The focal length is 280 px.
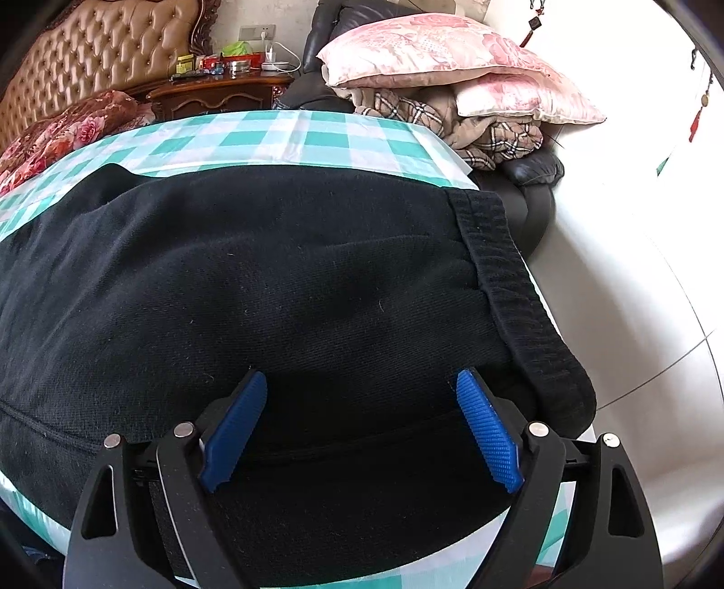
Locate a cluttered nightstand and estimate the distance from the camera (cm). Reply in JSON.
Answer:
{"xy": [217, 86], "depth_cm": 67.2}

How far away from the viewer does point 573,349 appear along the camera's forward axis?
0.691 meters

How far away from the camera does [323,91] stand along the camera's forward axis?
1.758 ft

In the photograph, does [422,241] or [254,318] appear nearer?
[254,318]

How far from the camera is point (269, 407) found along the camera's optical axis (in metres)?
0.099

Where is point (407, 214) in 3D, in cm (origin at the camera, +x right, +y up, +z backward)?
(2.5, 5.1, -15.8)

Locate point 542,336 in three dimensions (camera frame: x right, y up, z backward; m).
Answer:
(0.084, -0.017, -0.112)

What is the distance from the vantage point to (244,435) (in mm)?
79

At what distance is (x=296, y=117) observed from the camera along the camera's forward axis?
0.364 metres

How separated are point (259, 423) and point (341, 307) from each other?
60 millimetres

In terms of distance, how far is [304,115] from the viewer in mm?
373

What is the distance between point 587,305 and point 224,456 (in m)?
0.920

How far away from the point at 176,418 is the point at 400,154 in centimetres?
34.9

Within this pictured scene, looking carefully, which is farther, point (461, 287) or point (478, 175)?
point (478, 175)

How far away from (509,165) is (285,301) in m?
0.823

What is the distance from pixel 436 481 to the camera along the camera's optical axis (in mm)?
88

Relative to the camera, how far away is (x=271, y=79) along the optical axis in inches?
28.51

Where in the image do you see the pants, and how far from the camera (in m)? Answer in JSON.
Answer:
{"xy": [272, 281], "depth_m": 0.122}

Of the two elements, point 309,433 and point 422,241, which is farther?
point 422,241
